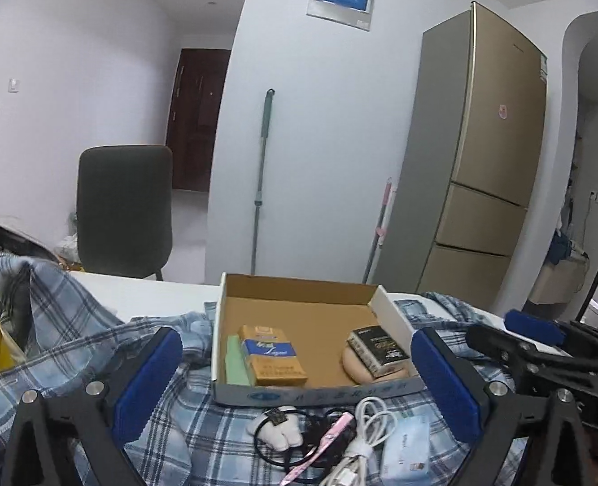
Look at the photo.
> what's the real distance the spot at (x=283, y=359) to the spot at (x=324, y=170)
About 117 cm
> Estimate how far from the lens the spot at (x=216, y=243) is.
About 140 cm
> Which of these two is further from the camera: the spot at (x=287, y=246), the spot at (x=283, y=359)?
The spot at (x=287, y=246)
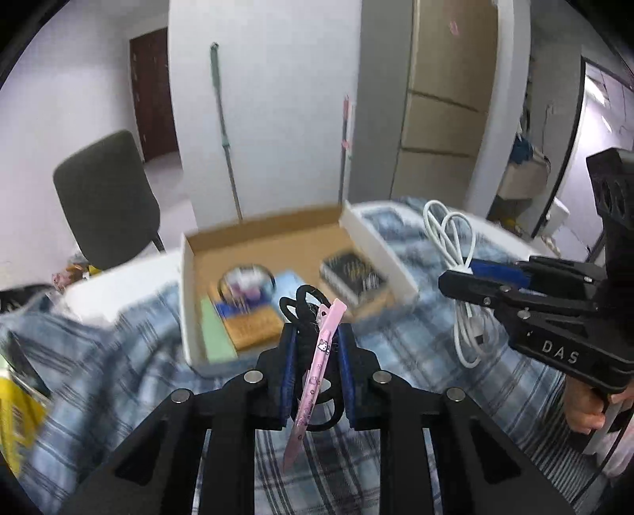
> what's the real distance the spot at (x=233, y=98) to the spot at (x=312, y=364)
About 124 cm
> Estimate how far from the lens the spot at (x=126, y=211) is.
About 71 cm
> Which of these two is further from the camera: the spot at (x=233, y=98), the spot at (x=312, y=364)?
The spot at (x=233, y=98)
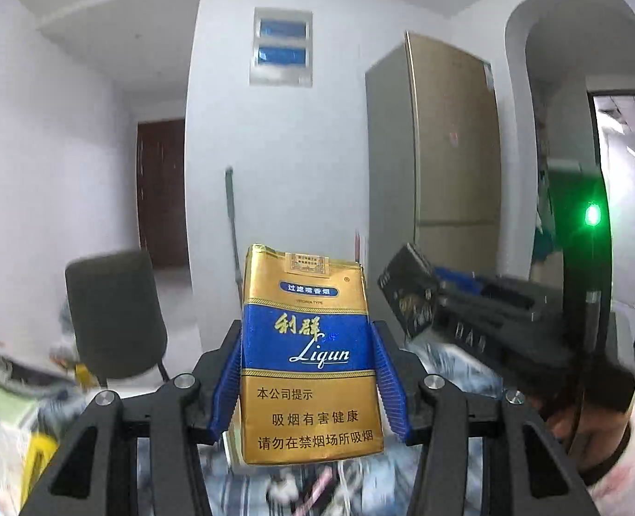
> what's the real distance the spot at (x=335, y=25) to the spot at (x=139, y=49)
About 180 cm
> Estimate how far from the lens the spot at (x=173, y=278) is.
About 344 cm
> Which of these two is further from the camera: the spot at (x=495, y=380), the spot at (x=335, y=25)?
The spot at (x=335, y=25)
